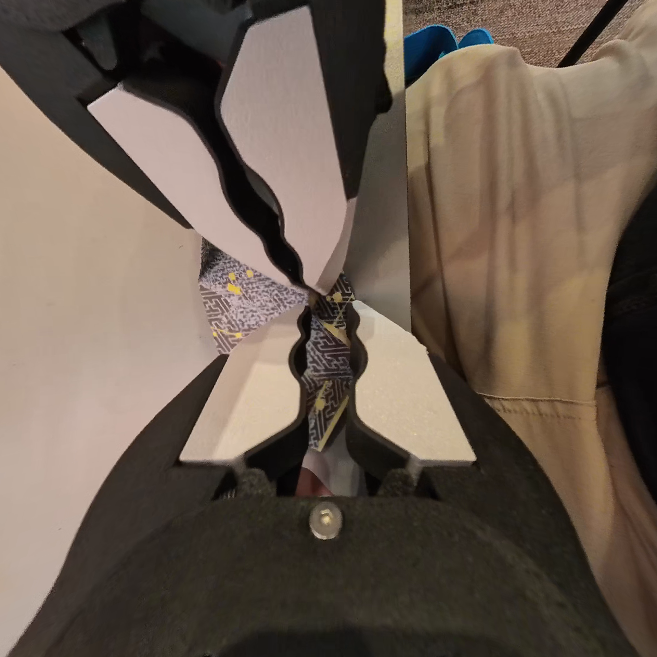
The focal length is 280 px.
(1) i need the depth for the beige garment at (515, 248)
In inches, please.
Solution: 6 inches
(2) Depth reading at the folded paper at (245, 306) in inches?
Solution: 6 inches
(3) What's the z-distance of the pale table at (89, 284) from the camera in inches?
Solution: 7 inches
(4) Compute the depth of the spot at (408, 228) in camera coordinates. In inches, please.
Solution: 6 inches
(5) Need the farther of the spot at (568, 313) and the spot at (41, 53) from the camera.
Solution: the spot at (568, 313)
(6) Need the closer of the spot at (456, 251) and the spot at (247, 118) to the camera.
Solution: the spot at (247, 118)
